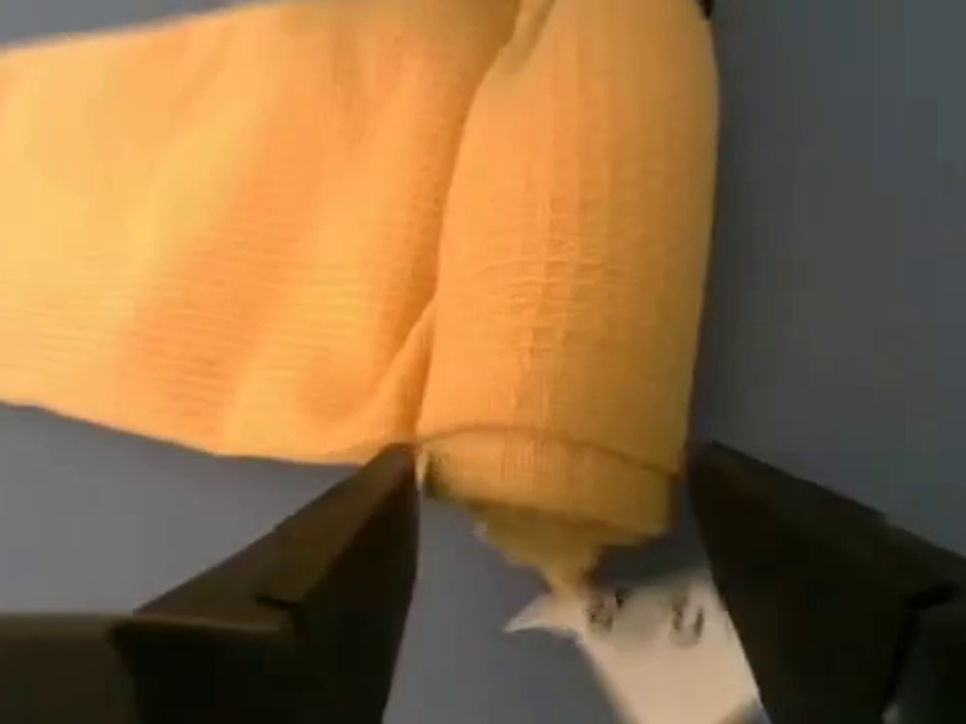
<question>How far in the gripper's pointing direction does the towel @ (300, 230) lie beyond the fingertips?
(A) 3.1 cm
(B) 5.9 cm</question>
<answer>B</answer>
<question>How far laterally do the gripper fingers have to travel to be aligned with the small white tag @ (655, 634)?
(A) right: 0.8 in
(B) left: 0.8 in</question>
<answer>A</answer>
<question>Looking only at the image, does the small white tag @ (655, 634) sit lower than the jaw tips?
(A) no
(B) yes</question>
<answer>B</answer>
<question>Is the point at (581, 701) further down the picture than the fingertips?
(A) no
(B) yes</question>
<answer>B</answer>
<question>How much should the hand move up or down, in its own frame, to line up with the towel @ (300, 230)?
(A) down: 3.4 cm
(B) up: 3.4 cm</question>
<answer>B</answer>
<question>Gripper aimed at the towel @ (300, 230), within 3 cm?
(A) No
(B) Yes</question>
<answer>A</answer>
